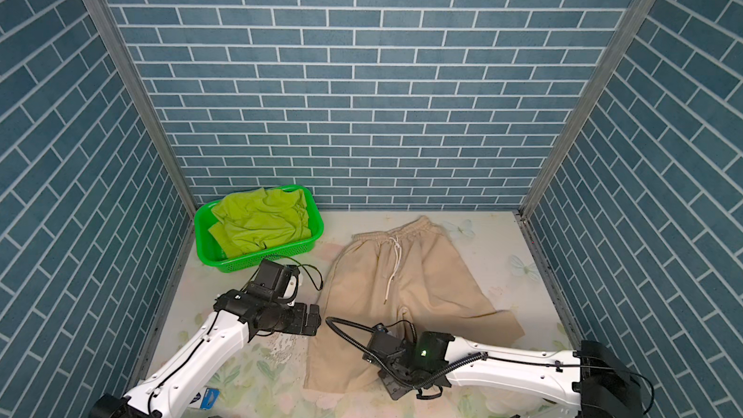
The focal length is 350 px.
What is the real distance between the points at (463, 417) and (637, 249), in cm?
55.5
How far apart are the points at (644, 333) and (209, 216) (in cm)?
119.3
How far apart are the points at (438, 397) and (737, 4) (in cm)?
86.0
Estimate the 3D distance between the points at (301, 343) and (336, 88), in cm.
69.2
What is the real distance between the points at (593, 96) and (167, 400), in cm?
117.3
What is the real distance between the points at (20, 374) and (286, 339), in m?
0.524
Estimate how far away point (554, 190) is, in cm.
113.2
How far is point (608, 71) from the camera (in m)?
0.876
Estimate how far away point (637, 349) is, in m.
0.796
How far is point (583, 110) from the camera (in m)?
0.965
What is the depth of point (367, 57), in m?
0.878
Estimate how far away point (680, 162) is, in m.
0.699
